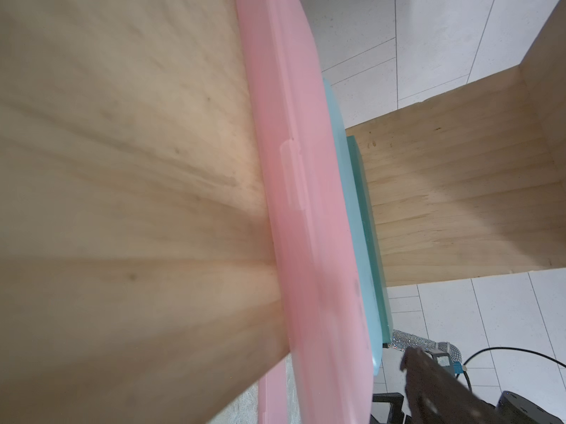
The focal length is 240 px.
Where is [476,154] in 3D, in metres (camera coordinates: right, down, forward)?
(0.214, -0.058, 0.254)

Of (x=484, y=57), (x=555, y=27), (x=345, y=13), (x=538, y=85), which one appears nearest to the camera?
(x=555, y=27)

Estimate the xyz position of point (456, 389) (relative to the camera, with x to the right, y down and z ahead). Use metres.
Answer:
(0.049, 0.047, 0.062)

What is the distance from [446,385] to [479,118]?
0.977 feet

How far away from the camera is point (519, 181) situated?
9.11 inches

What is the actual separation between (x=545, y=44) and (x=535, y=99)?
46 mm

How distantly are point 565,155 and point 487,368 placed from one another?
0.601 metres

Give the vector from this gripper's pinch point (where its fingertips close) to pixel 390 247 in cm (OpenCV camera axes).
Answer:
(12.4, -1.4, 18.4)

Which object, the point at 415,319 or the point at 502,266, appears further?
the point at 415,319

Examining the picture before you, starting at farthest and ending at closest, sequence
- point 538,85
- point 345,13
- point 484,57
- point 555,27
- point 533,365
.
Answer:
point 533,365 > point 484,57 > point 345,13 > point 538,85 > point 555,27

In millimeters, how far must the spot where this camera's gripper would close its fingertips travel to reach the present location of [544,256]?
273

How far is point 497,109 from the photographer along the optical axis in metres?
0.252

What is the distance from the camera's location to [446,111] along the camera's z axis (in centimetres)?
27.7

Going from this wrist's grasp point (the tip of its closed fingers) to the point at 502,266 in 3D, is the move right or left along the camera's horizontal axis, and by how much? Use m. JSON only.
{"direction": "right", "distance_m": 0.217}

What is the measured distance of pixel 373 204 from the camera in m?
0.292

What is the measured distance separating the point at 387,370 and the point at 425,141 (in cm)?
63.1

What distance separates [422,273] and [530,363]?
0.576 meters

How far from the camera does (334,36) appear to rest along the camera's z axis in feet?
1.239

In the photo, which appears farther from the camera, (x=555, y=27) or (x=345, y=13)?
(x=345, y=13)

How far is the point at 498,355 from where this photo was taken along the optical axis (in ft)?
1.803

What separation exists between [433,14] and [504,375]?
2.446 ft

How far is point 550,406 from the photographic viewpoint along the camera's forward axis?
1.620 ft

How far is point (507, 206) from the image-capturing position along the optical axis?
0.233 metres

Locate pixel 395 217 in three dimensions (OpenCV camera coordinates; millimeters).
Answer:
(136, 7, 280)

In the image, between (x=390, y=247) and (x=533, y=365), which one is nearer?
(x=390, y=247)

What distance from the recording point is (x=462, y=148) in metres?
0.261

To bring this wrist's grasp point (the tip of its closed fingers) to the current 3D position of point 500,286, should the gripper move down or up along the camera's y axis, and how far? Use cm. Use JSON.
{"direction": "down", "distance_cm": 12.2}
